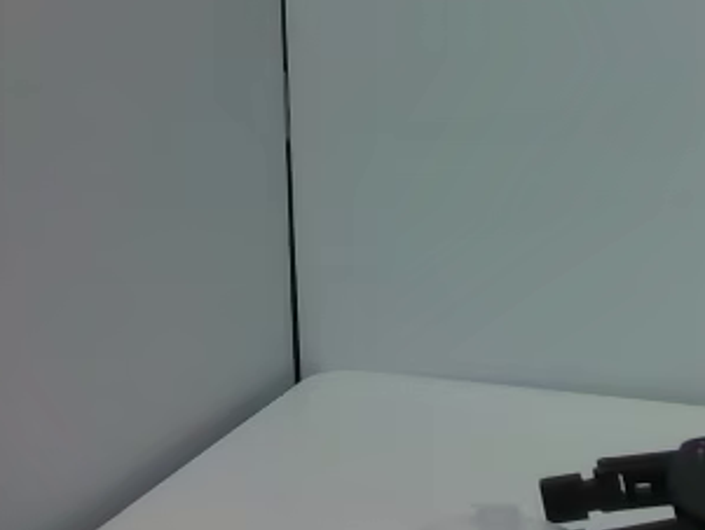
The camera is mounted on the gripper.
**which one is more distant the spot at pixel <521, 348> or the spot at pixel <450, 500>
Tell me briefly.**
Looks like the spot at pixel <521, 348>.

**which one is more distant the spot at pixel <539, 317> or the spot at pixel <120, 22>
Tell me briefly.**
Looks like the spot at pixel <539, 317>.

**How far away does the spot at pixel <546, 181> sit from the point where this was shot (millimeters)? Tell me briefly.**
I'd say 879 millimetres.

**What distance separates the spot at pixel <521, 348> from the spot at pixel <120, 22> (millimeters)? Tell me briefly.**
They're about 344 millimetres apart.

**Give me the range from the camera to the spot at pixel <567, 350>. Give it in millimeters. Tell me briefly.**
Depth: 905 millimetres.

